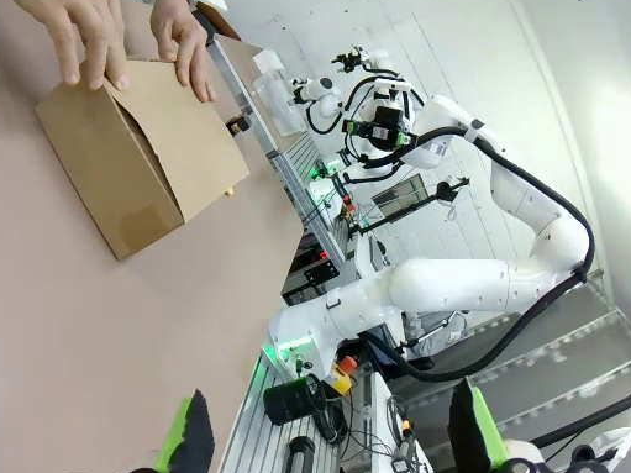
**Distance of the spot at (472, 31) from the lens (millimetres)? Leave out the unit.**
2928

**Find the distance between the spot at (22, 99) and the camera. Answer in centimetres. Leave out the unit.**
35.6

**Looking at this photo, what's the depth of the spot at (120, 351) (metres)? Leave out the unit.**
0.358

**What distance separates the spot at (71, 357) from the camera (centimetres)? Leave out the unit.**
30.2

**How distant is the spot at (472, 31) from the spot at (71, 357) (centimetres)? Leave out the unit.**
336.1

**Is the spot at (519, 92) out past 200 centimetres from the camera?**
Yes

